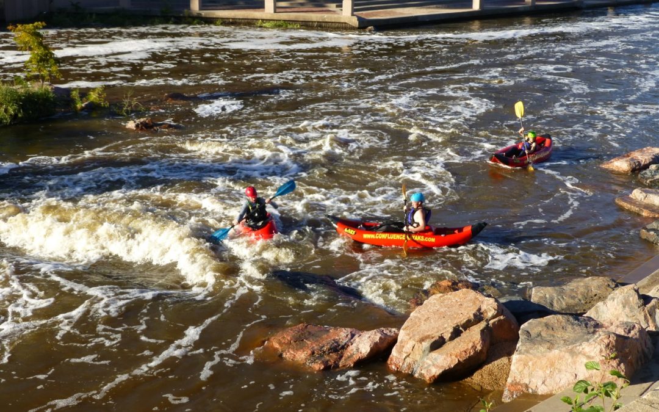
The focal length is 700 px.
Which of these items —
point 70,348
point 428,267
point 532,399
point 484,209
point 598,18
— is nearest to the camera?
point 532,399

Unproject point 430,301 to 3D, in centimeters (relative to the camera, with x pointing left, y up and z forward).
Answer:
(-109, -103, 750)

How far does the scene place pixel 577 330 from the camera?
20.8 feet

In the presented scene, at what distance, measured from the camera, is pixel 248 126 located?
17.6 m

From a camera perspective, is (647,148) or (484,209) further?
(647,148)

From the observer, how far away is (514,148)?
598 inches

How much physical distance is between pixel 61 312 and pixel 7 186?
5629mm

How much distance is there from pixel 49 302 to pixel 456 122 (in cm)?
1208

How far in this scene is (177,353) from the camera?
25.8 ft

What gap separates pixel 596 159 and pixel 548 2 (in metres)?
27.6

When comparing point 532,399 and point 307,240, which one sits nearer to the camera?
point 532,399

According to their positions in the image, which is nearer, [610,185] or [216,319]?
[216,319]

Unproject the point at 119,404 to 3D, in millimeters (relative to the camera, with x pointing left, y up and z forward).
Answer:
(2085, -1978, 6938)

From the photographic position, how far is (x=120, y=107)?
60.9 feet

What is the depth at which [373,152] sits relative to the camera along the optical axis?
52.3 ft

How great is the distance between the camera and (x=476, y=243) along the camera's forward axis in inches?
441

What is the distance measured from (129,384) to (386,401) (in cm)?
269

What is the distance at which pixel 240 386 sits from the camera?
7.20 m

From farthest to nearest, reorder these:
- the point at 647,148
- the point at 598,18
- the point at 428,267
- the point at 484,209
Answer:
the point at 598,18
the point at 647,148
the point at 484,209
the point at 428,267

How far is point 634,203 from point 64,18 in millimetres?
26733

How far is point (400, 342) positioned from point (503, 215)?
6073mm

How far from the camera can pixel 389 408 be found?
6621mm

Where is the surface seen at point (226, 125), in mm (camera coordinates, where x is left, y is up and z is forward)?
(2609, 2032, 17594)
